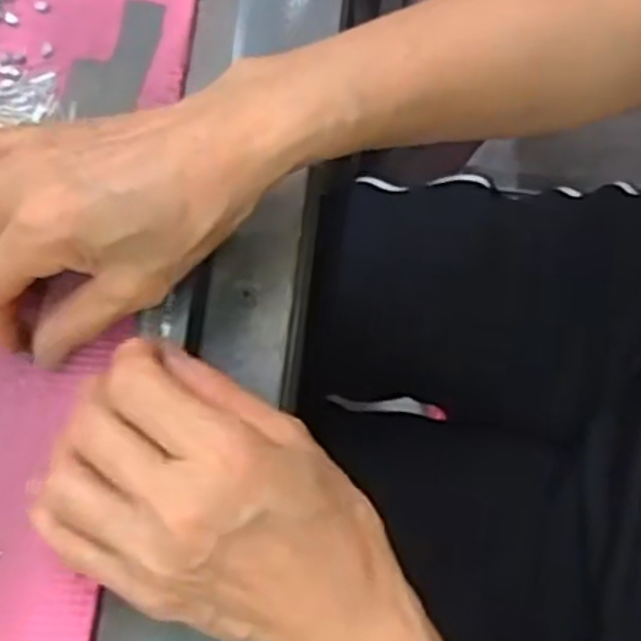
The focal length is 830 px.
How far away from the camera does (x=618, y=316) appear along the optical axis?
1.732ft

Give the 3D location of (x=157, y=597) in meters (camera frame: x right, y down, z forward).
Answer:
(-0.053, 0.089, 0.284)

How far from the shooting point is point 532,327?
53.5cm

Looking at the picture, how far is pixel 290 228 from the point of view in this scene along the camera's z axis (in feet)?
1.230

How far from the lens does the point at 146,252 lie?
0.297 meters

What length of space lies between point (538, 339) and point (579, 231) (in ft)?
0.242

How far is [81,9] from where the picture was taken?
0.386 m

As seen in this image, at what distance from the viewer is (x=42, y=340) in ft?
1.091

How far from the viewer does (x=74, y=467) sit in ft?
0.953

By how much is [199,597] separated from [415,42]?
209mm

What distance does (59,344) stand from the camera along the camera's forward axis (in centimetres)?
33.3

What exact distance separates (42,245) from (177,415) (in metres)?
0.075

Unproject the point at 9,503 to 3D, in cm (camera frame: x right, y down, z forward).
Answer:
(-12.4, 7.1, 34.1)

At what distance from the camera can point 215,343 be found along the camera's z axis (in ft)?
1.210

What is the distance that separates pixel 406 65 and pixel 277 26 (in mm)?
114

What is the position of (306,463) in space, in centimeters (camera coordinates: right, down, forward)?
(-0.5, 4.8, 29.4)
